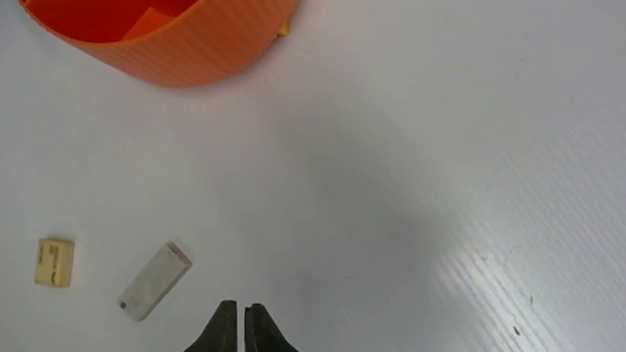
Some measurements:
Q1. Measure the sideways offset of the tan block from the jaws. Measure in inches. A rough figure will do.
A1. Approximately 5 inches to the left.

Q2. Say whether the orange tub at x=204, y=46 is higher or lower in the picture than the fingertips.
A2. The orange tub at x=204, y=46 is higher in the picture.

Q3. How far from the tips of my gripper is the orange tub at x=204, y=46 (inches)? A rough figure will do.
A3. Distance is 6 inches.

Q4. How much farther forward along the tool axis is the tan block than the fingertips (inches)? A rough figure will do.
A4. 5 inches in the pointing direction.

